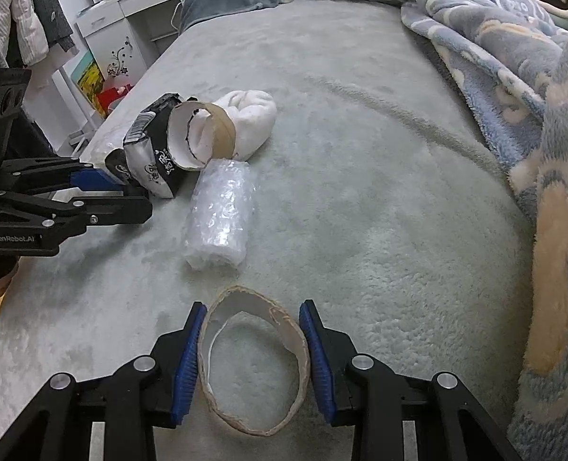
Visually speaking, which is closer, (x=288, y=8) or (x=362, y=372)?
(x=362, y=372)

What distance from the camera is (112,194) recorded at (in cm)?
20.8

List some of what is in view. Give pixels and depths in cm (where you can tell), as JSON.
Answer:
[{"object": "grey bed cover", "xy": [372, 197], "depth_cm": 17.2}, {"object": "squashed brown cardboard ring", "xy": [254, 360]}]

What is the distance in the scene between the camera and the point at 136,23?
1.22 m

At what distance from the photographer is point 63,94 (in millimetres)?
1003

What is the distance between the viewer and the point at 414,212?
0.16 meters

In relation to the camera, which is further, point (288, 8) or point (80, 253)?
point (288, 8)

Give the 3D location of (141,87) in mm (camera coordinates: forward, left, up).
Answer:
(401, 233, 242)

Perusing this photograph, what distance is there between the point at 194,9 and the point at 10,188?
98.0 cm

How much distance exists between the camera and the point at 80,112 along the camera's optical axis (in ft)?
3.73

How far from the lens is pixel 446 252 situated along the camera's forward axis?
13.9 cm

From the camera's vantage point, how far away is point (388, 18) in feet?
1.61

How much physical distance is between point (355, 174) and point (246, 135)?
0.252ft

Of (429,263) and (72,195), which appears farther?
(72,195)

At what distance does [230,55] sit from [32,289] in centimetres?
42.0

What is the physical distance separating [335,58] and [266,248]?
0.988 ft

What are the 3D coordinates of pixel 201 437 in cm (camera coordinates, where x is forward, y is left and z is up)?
(9.8, 3.3, -8.9)

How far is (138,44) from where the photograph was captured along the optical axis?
4.185 ft
